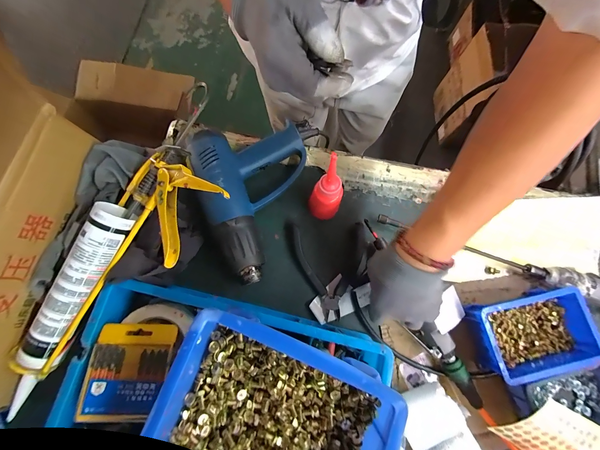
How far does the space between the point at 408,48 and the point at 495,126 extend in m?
0.374

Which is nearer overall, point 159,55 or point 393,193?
point 393,193

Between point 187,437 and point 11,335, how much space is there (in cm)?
26.6

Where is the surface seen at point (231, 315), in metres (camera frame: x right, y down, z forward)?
(-0.065, 0.087, 0.245)

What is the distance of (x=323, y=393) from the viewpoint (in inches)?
9.93

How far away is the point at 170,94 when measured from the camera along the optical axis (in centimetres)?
112.6

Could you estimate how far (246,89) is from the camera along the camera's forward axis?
1.371m

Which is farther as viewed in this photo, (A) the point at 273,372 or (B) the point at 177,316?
(B) the point at 177,316

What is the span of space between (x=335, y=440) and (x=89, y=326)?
0.308 metres

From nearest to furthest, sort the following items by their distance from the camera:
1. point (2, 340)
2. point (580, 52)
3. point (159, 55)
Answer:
point (580, 52) < point (2, 340) < point (159, 55)

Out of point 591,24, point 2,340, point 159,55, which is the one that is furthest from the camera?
point 159,55

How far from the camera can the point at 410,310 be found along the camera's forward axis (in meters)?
0.307

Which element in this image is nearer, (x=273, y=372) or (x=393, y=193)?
(x=273, y=372)

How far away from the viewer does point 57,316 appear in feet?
1.005

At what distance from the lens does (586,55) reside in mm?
203

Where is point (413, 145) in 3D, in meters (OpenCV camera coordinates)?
(0.648, -0.456, 1.458)

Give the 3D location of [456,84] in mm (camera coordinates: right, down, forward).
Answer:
(724, -647, 1176)

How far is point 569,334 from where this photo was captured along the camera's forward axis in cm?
36.5

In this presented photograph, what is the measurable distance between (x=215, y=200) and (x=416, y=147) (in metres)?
1.408

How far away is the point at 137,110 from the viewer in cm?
124.0

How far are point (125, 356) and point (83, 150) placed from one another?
0.277 meters

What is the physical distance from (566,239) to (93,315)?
0.755 meters

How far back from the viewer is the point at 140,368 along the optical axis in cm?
30.7
